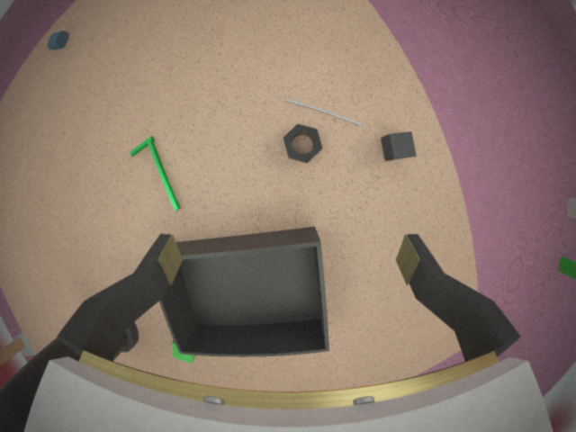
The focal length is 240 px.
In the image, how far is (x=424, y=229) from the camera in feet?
0.76

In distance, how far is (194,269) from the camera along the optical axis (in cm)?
24.3

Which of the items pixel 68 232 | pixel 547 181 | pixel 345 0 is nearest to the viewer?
pixel 345 0

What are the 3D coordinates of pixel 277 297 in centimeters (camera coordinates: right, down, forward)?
(-1.1, 8.7, 24.5)

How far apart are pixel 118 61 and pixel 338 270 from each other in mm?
378

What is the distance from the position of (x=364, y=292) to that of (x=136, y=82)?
0.36 m

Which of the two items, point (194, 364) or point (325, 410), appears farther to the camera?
point (194, 364)

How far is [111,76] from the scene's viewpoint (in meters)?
0.21

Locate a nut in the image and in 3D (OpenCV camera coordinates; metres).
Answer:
(302, 132), at (0.014, -0.076, 0.208)

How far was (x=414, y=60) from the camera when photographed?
827mm

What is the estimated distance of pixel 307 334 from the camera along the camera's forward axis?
0.22 metres

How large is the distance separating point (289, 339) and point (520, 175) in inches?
60.24

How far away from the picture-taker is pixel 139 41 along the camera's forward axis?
0.667ft

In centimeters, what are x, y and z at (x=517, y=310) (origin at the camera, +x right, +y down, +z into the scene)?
(161.4, 66.9, 102.2)

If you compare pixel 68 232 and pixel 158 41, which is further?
pixel 68 232

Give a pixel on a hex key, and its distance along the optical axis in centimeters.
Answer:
[159,168], 22.2 centimeters

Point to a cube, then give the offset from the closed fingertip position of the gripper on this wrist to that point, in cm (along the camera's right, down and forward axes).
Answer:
[398, 146], offset (10.0, -7.9, 8.9)

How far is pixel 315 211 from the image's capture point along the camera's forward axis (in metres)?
0.23

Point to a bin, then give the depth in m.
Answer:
(249,295), 0.246 m

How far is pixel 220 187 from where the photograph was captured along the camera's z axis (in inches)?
9.10

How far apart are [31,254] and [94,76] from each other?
0.35 m
